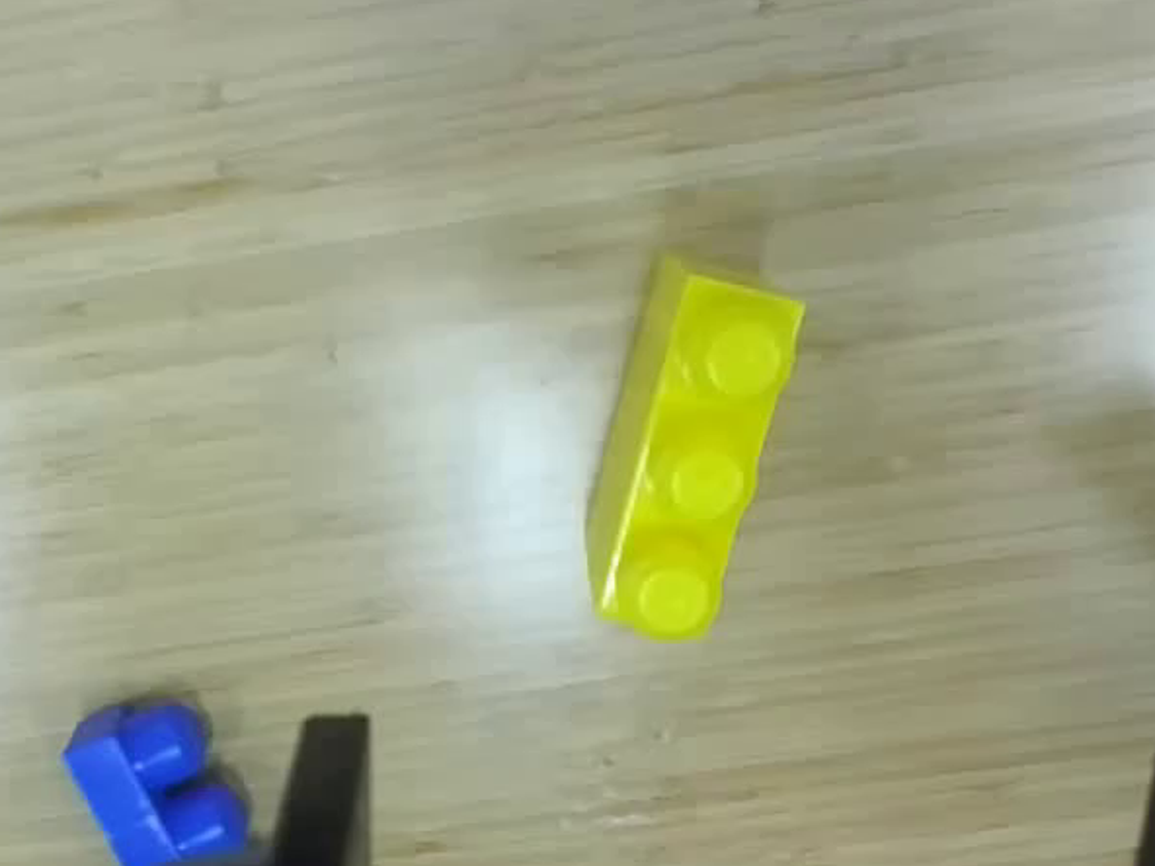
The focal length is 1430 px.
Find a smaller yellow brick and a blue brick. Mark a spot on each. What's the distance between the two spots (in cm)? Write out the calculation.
Smaller yellow brick: at (713, 350), depth ~ 35.2 cm
Blue brick: at (166, 808), depth ~ 47.4 cm
Gap in the image plane ~ 20.9 cm
Depth gap = 47.4 - 35.2 = 12.2 cm
Distance = sqrt(gap in the image plane**2 + depth gap**2) = sqrt(20.9**2 + 12.2**2) = 24.2 cm
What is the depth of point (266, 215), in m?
0.436
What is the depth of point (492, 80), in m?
0.420
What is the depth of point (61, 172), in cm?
43.3
